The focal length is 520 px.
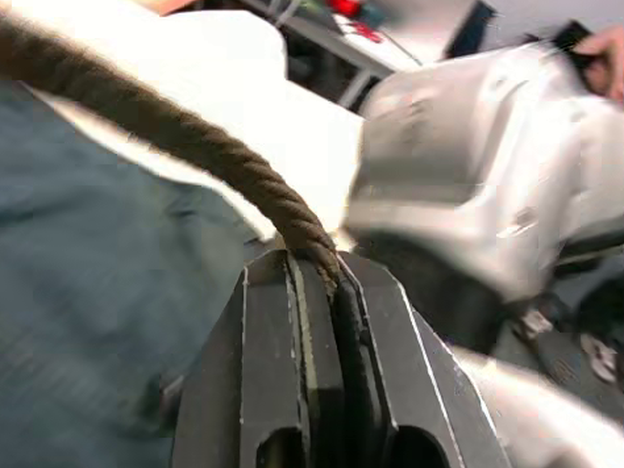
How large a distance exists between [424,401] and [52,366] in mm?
189

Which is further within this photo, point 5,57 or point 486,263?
point 486,263

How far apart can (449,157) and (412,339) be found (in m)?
0.072

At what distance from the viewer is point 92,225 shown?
0.928 feet

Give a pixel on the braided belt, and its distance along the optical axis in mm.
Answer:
(141, 115), 72 mm

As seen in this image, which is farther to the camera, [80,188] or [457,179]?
[80,188]

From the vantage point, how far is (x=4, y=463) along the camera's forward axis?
166 mm

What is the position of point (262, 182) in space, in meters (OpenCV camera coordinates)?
(-0.008, -0.008, 0.080)

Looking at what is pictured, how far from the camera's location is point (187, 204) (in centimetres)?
32.5

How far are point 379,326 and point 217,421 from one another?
0.078ft

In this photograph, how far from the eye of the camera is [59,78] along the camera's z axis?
69 millimetres

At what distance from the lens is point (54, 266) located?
0.813ft

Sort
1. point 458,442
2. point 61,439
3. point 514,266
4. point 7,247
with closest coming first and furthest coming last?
point 458,442 < point 514,266 < point 61,439 < point 7,247

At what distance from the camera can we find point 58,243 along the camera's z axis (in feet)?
0.853

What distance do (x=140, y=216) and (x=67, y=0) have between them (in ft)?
1.065

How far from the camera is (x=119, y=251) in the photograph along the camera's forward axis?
275 mm

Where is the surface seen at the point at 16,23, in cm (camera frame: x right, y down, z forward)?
(-3.9, -2.8, 6.7)

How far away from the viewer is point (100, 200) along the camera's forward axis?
0.301 meters
